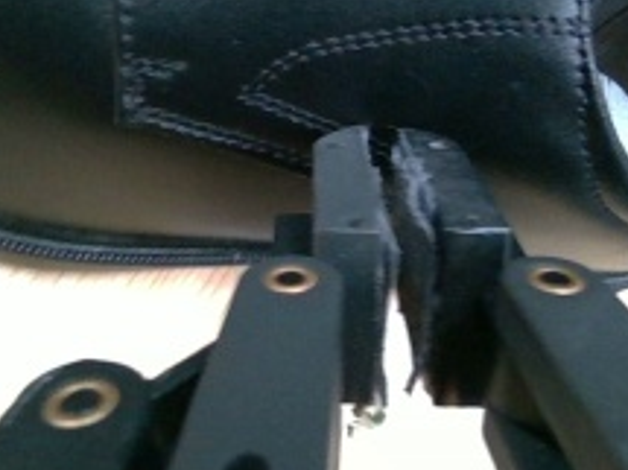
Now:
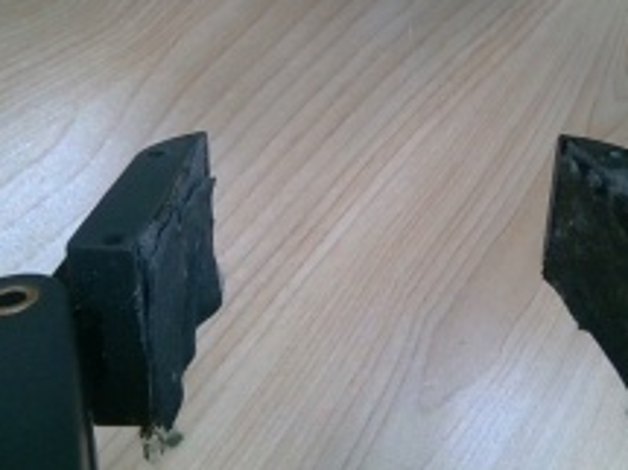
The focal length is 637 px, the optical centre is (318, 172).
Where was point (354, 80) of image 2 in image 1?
hidden
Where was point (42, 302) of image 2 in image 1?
on the gripper
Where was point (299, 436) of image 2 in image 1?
out of view
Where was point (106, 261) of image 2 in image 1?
on the gripper
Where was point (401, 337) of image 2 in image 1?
hidden
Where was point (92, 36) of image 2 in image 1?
out of view
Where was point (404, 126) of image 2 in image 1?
hidden
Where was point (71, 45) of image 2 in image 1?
out of view
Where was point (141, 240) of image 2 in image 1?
on the gripper
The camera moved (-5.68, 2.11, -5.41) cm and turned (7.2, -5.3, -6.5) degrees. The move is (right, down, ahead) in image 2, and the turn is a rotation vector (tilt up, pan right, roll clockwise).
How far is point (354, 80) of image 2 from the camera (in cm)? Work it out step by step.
Same point in image 1: hidden, so can't triangulate
Depth ~ 21.7 cm
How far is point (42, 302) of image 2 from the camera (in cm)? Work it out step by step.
Same point in image 1: it moves with the camera, so can't triangulate
Depth ~ 6.9 cm
